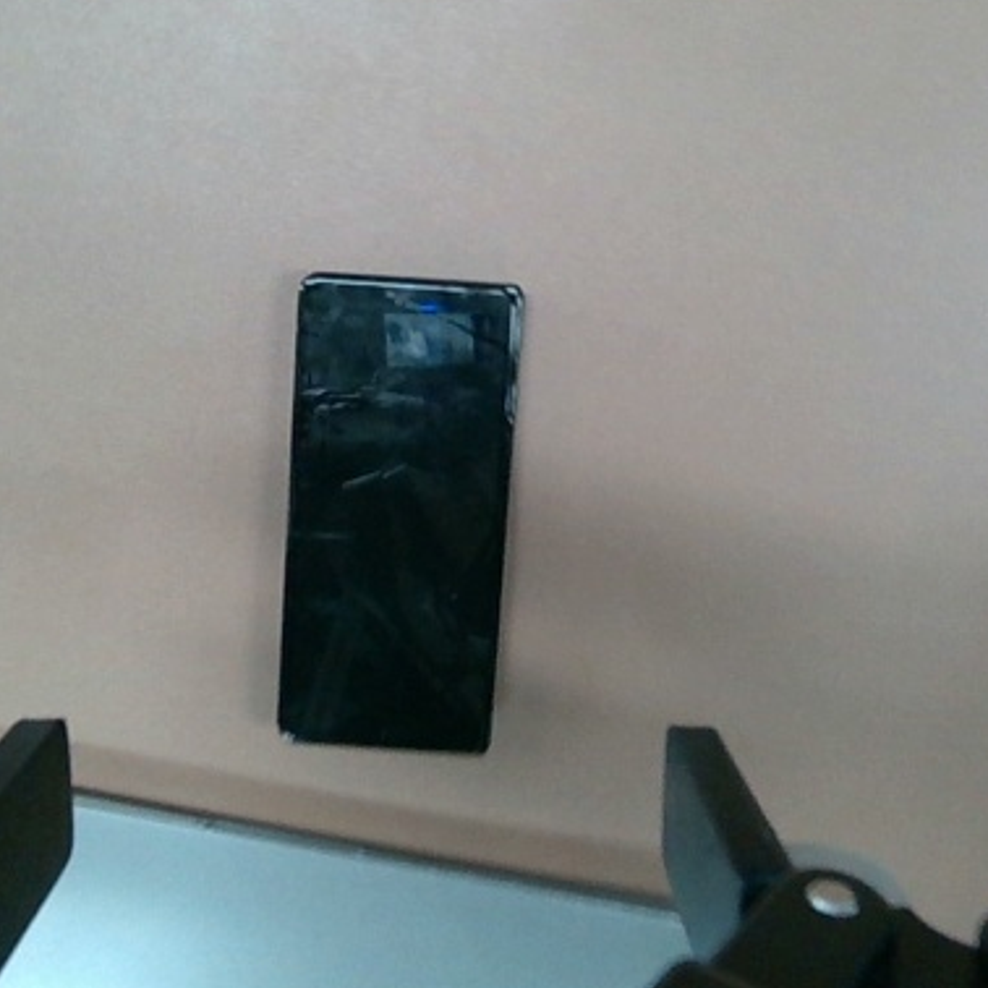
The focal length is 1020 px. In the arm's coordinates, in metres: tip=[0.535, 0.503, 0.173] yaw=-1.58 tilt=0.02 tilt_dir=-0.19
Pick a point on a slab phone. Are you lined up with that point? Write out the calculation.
Slab phone: at (401, 510)
Going straight down, the gripper lands at: (403, 519)
Gap right in the image ≈ -0.001 m
Gap up in the image ≈ 0.003 m
Image right, in the arm's axes = (cos(yaw), sin(yaw)) = (cos(-1.58), sin(-1.58)) = (-0.009, -1.000)
Image up, in the arm's axes = (-sin(yaw), cos(yaw)) = (1.000, -0.009)
Move = gap right × image right + gap up × image up = -0.001 × (-0.009, -1.000) + 0.003 × (1.000, -0.009) = (0.003, 0.001) m
Target = tip + move = (0.535, 0.503) + (0.003, 0.001) = (0.538, 0.504) m
Length of the move = √(0.003² + 0.001²) = 0.003 m
Lined up (within 0.02 m)? 0.003 < 0.02, so yes
